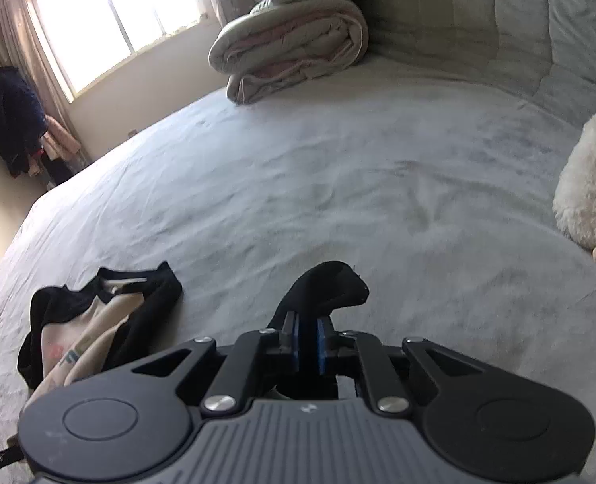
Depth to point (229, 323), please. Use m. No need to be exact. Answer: Maybe 0.27 metres.
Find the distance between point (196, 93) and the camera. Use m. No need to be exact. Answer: About 2.09 metres from the camera.
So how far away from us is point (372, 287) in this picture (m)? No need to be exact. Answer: About 0.25 metres.
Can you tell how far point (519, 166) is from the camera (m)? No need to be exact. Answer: Roughly 0.27 metres.
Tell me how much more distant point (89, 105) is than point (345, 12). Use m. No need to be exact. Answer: Looks like 1.11 metres.
